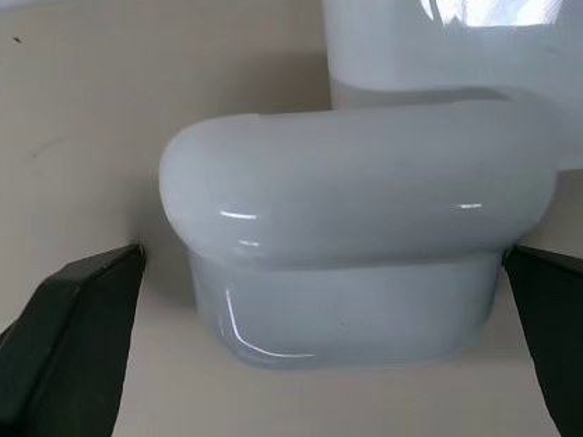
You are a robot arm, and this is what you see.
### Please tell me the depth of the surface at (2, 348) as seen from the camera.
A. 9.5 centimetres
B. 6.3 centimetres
B. 6.3 centimetres

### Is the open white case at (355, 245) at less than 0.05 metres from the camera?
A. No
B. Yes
A. No

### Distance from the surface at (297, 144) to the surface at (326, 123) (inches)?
0.2 inches

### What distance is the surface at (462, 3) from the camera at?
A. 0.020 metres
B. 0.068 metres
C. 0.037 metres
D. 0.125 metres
B. 0.068 metres

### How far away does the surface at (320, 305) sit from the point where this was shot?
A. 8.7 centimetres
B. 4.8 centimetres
A. 8.7 centimetres

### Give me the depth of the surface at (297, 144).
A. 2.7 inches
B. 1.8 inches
A. 2.7 inches

